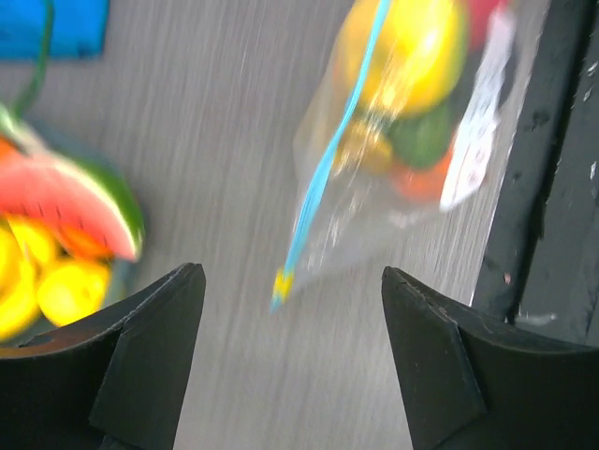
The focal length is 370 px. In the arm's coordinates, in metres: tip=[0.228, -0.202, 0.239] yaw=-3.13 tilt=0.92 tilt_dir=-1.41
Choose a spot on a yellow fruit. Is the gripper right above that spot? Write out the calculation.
Yellow fruit: pixel (73, 285)
Where the gripper would land: (337, 250)
Offset right in the image: about -0.249 m
Offset up in the image: about -0.032 m
Image right, in the arm's axes = (cos(yaw), sin(yaw)) = (cos(-3.13), sin(-3.13)) = (-1.000, -0.012)
Image up, in the arm's axes = (-sin(yaw), cos(yaw)) = (0.012, -1.000)
Move = offset right * image right + offset up * image up = -0.249 * (-1.000, -0.012) + (-0.032) * (0.012, -1.000) = (0.249, 0.035) m
New position = tip + move = (0.228, -0.202) + (0.249, 0.035) = (0.477, -0.167) m
Length of the move = sqrt(0.249^2 + 0.035^2) = 0.251 m
Lined up (within 0.02 m)? 0.251 >= 0.02, so no
